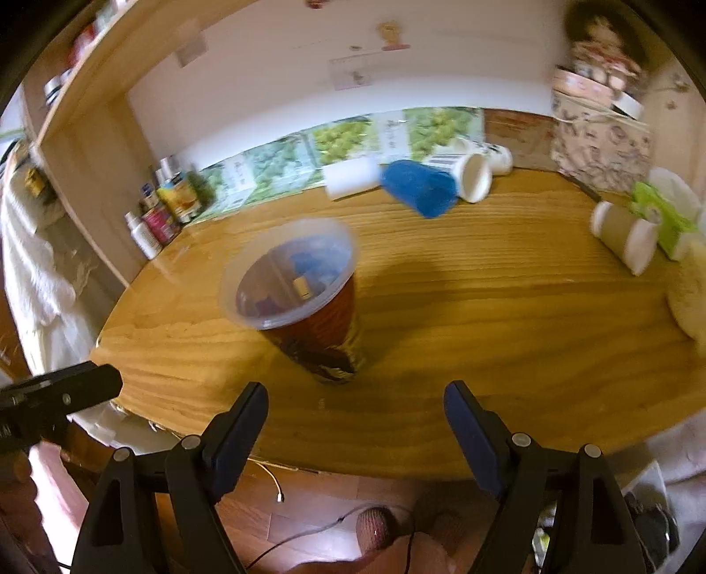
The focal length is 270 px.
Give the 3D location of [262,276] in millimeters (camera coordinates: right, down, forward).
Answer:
(-61, -22, 173)

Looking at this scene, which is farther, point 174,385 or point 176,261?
point 176,261

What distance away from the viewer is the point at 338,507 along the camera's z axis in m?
0.732

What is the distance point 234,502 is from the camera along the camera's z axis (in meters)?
0.796

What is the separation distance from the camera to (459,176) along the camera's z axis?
0.983ft

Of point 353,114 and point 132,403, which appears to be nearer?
point 132,403

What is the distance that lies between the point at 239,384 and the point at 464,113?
1.856 ft

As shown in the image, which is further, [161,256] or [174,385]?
[161,256]

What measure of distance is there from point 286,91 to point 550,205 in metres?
0.505

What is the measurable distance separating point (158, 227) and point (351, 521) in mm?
1003

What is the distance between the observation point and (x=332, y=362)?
0.182 m

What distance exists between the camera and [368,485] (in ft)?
2.503

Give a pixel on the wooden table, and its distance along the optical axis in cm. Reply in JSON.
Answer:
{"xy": [485, 309], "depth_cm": 23.2}

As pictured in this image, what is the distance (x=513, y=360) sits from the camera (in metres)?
0.196

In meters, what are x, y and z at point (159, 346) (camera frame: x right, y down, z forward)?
(-0.271, 0.052, 0.307)

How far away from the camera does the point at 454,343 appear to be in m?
0.220

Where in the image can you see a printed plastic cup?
(308, 304)

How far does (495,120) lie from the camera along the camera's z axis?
387 millimetres

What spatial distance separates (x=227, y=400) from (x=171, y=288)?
0.275 metres
